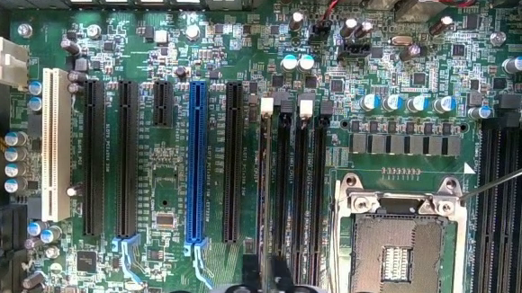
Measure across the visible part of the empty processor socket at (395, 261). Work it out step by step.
Actual size ≈ 4.9 cm
Endpoints: (354, 259), (439, 265)
Size in the image = √((439 - 354)² + (265 - 259)²) = 85 px
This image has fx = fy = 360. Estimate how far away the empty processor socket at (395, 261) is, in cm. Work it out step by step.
Distance = focal length × actual size / size in the image = 360 × 4.9 / 85 = 20.8 cm
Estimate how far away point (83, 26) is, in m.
0.207
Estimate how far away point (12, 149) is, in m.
0.203
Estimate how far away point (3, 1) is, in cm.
19.8
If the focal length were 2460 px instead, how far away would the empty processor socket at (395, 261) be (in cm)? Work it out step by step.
Distance = focal length × actual size / size in the image = 2460 × 4.9 / 85 = 141.8 cm
